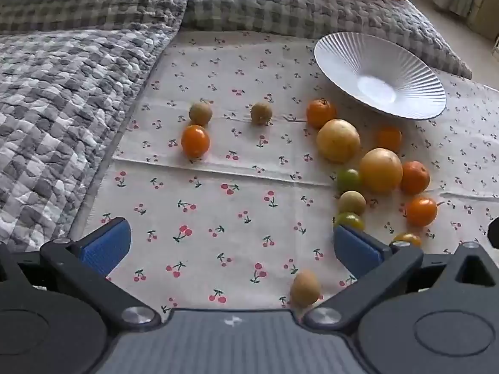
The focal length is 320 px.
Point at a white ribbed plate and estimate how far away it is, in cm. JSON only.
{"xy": [375, 70], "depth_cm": 47.2}
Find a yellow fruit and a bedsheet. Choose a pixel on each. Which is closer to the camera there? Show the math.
Yellow fruit: at (337, 140), depth ≈ 33.8 cm
Bedsheet: at (226, 226), depth ≈ 29.1 cm
Depths: 29.1 < 33.8
Closer: bedsheet
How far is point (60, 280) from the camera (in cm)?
7.5
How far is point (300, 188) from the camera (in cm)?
32.5
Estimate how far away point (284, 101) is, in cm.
41.8
